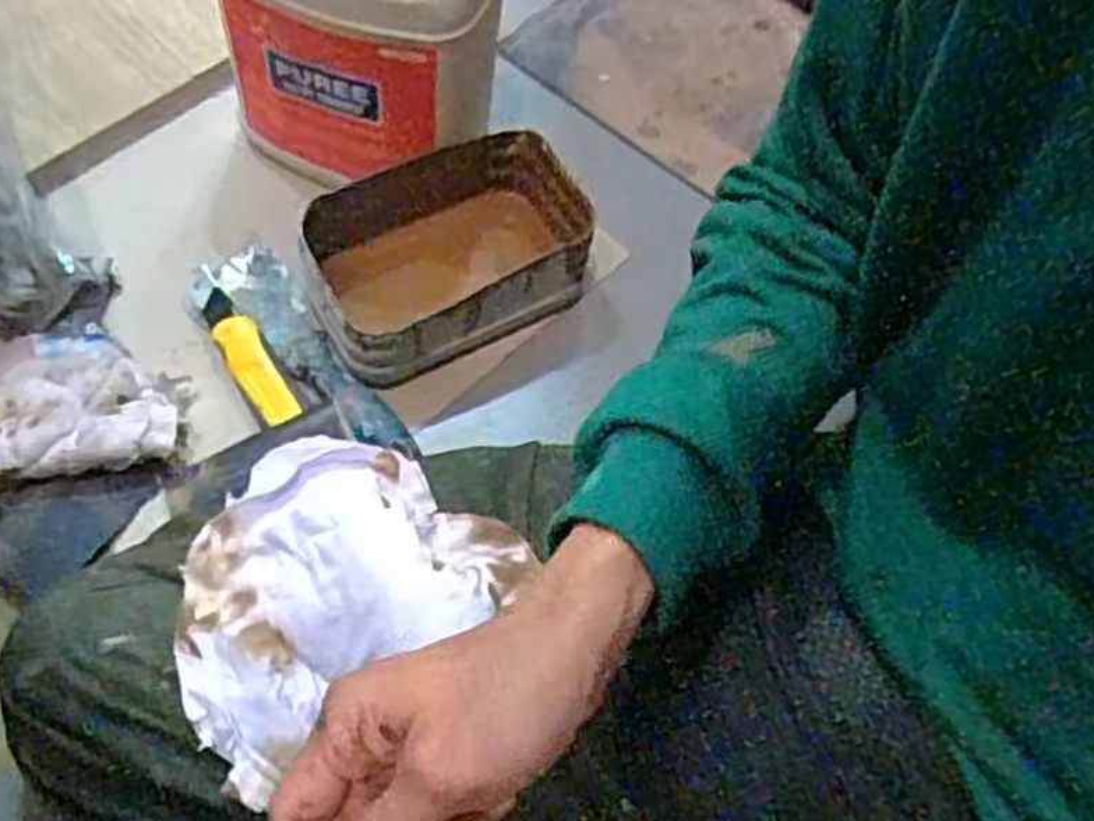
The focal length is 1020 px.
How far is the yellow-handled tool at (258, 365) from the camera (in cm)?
65.9
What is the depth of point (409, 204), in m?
0.636
